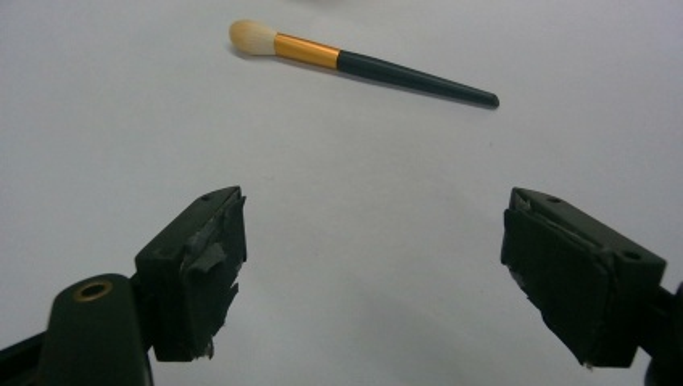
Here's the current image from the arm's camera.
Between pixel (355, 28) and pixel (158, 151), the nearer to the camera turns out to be pixel (158, 151).
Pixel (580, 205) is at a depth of 17.8 cm.
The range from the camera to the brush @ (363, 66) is 22.4 cm.
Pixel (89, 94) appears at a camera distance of 23.3 cm.
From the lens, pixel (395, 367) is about 14.4 cm away.
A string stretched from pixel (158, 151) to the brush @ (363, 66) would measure 13.5 cm.
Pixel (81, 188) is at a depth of 19.4 cm.
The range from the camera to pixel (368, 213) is 18.0 cm.
